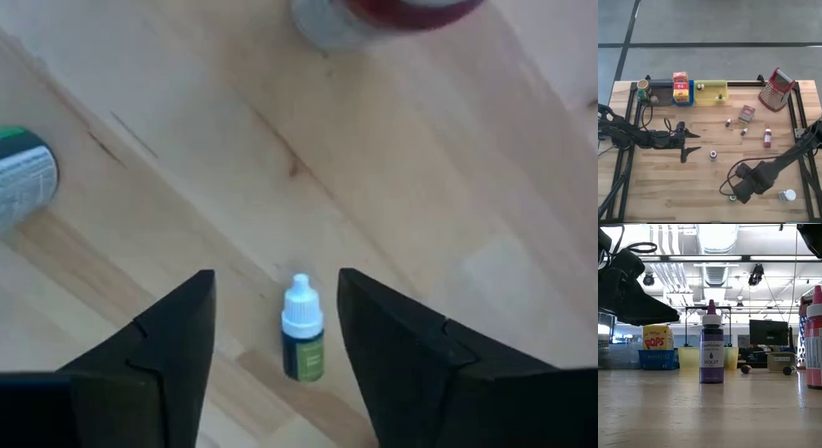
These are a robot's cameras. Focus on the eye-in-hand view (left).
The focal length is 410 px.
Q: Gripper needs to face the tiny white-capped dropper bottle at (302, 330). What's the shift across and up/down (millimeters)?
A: 13 mm to the right / 46 mm down
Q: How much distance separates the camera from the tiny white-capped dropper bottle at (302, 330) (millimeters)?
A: Approx. 171 mm
